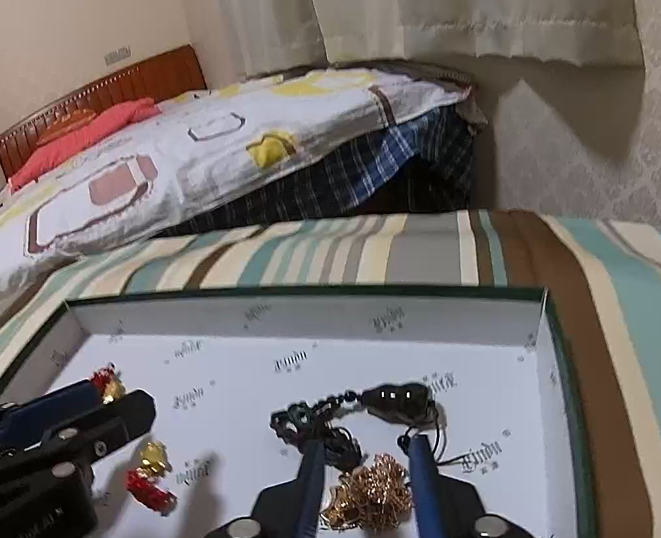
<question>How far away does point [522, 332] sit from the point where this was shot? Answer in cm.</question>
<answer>17.6</answer>
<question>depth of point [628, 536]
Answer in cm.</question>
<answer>8.8</answer>
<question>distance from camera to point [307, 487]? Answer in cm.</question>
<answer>8.4</answer>
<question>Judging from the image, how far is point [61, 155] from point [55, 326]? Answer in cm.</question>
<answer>194.0</answer>
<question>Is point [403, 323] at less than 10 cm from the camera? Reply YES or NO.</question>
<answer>NO</answer>
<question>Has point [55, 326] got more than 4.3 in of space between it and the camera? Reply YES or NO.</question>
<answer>YES</answer>
